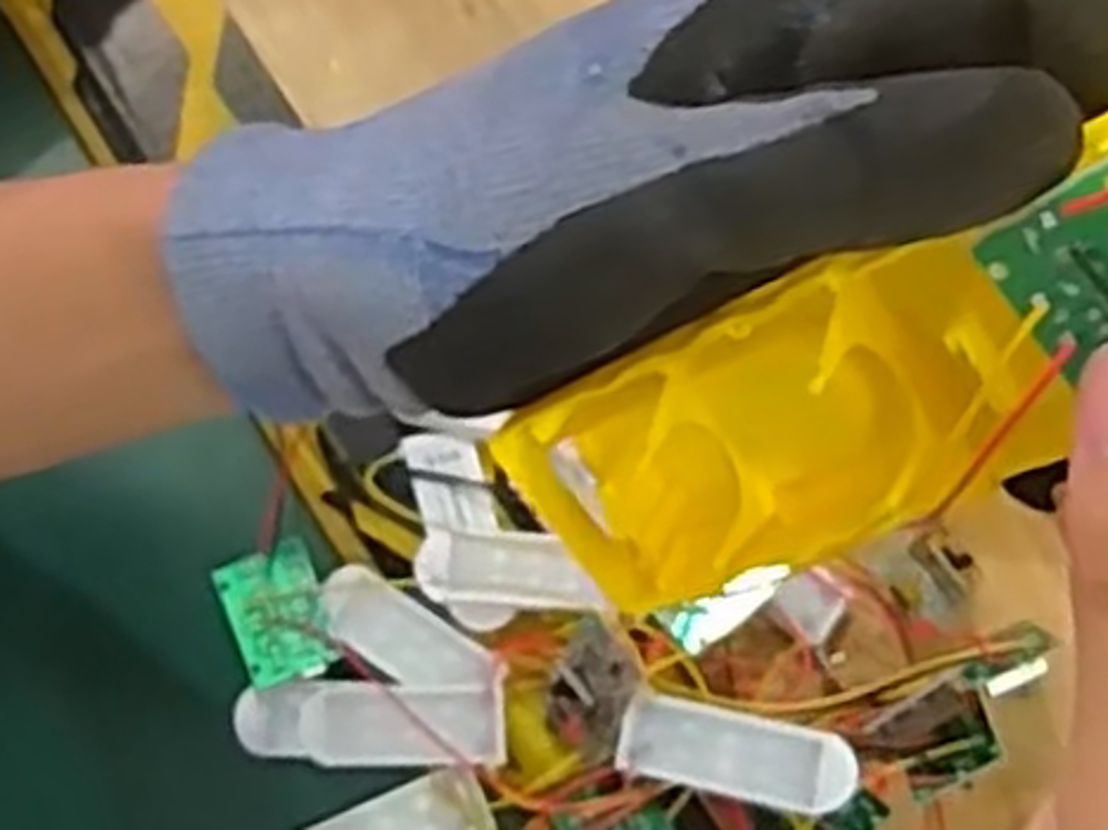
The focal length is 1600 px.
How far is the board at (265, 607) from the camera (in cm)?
43.8
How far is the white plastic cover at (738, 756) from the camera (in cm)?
40.0
